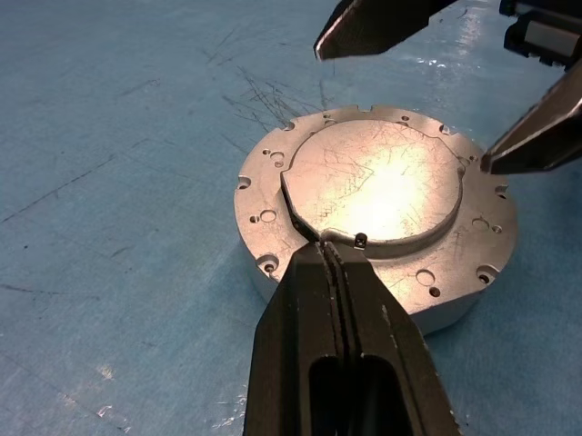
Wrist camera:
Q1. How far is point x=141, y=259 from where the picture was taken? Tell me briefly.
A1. Estimated at 14.3 cm.

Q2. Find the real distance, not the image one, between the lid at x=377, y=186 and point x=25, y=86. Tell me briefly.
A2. Just about 24.4 cm.

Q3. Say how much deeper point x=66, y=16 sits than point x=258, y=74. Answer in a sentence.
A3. That's about 6.1 cm.

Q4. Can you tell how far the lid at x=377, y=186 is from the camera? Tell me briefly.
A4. Around 11.5 cm.

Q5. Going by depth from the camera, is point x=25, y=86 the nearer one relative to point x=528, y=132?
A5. no

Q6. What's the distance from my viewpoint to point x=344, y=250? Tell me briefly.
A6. 9.7 cm, roughly.

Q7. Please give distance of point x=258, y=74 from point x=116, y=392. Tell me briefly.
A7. ~20.5 cm

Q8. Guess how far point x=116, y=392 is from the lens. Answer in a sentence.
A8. The camera is 11.1 cm from point x=116, y=392.

